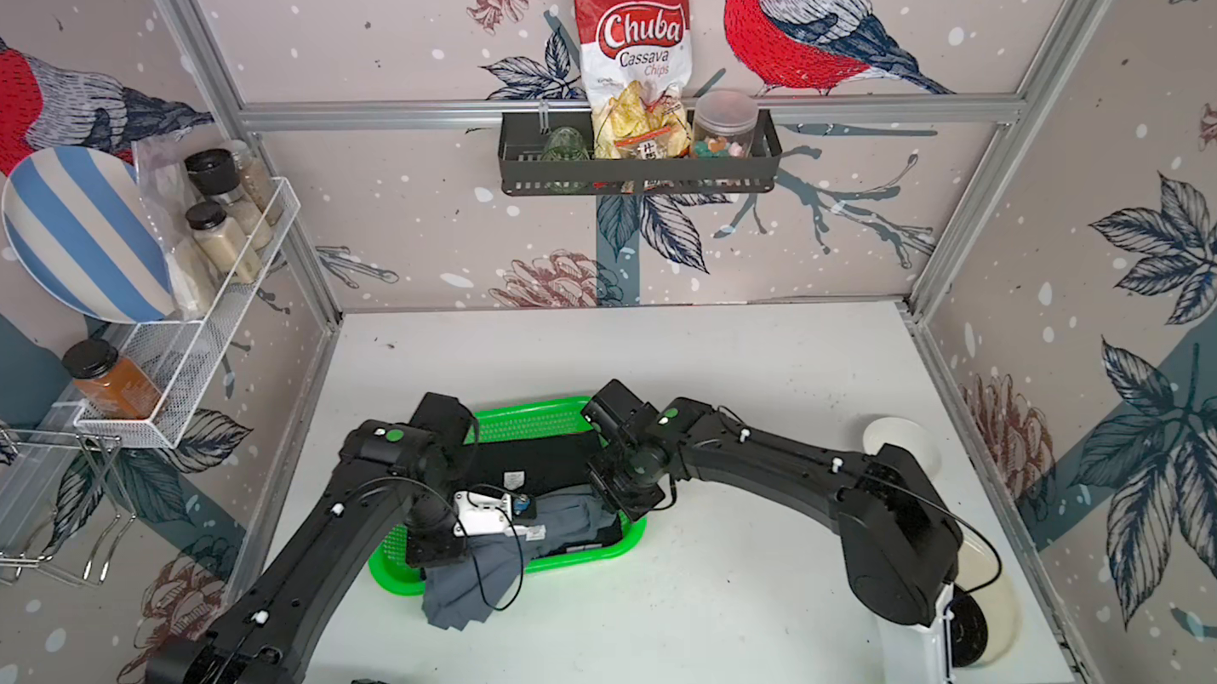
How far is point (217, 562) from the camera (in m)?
0.920
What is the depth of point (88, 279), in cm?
67.2
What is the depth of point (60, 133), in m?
0.676
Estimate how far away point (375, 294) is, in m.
1.248
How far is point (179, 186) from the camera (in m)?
0.749
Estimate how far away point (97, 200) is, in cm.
70.3
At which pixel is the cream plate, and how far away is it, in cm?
(1001, 607), 86.6 cm
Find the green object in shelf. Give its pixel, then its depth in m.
(563, 148), 0.955 m
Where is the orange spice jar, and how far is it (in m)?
(108, 383), 0.618 m
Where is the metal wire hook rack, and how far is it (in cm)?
(19, 500), 57.3 cm
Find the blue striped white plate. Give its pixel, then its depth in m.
(82, 225), 0.678 m
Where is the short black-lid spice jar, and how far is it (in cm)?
(218, 234), 76.7 cm
